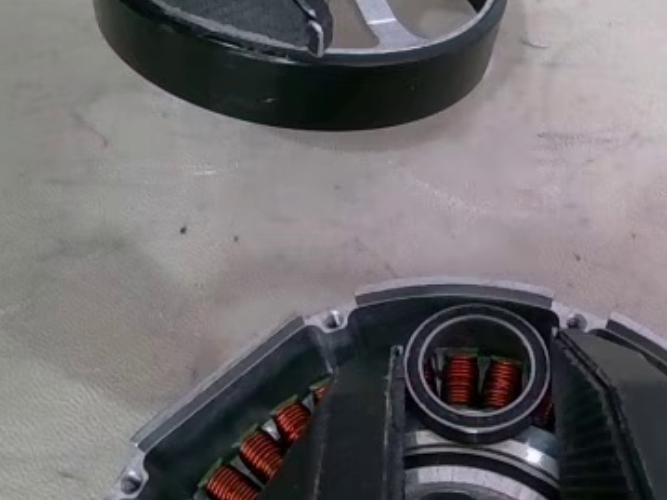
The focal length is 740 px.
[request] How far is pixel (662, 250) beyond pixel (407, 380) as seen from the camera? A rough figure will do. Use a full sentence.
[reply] Pixel (662, 250) sits deeper in the scene than pixel (407, 380), by 2 inches.
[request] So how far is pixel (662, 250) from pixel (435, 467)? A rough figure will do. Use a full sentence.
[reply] Measured point to point, pixel (662, 250) and pixel (435, 467) are 3 inches apart.
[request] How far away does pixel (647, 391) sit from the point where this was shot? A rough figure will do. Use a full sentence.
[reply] Along the camera's viewing axis, pixel (647, 391) is 3 inches out.
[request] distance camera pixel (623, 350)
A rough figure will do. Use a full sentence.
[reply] The camera is separated from pixel (623, 350) by 3 inches.
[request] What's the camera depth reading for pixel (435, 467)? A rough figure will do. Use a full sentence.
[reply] Seen from the camera, pixel (435, 467) lies at a depth of 4 inches.
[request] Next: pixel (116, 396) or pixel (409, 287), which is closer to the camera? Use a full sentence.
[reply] In the depth comparison of pixel (116, 396) and pixel (409, 287), the closer one is pixel (409, 287).
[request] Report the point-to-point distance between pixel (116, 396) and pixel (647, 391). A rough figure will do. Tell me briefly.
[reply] Straight-line distance, pixel (116, 396) to pixel (647, 391): 4 inches.
